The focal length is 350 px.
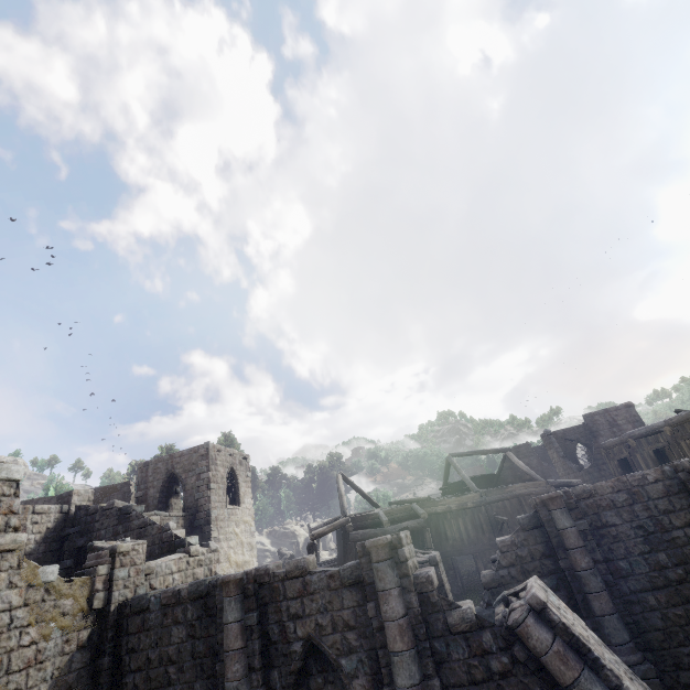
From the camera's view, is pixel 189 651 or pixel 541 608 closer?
pixel 541 608

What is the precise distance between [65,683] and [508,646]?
12.2 m

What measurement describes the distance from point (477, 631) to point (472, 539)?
1578 centimetres

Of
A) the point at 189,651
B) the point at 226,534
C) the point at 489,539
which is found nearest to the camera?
the point at 189,651

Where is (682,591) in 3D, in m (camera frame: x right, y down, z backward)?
(10.55, 7.76, -10.96)

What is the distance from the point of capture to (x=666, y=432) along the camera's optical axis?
16.9 meters

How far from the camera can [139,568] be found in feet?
42.2

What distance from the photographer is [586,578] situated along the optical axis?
1145 centimetres

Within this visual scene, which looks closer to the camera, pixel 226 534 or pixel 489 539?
pixel 489 539

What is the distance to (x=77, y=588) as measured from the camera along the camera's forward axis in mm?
11102

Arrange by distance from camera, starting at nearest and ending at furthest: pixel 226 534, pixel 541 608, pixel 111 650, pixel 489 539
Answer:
pixel 541 608, pixel 111 650, pixel 489 539, pixel 226 534

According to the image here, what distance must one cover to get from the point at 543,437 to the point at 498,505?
14.5 m

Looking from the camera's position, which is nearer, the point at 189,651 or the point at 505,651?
the point at 505,651

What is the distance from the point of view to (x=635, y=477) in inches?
490

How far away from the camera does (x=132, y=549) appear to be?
1288 centimetres

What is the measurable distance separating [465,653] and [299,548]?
127ft

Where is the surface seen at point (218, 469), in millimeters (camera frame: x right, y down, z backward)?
(-9322, 9310, -26069)

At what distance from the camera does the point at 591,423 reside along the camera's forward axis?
29.6 meters

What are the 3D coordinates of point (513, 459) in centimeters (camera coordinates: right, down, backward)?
(1332, 920, -2789)

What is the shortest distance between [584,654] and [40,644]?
45.6ft

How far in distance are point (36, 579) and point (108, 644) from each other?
3.15 meters

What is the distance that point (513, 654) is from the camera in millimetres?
8048

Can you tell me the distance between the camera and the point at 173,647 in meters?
10.6
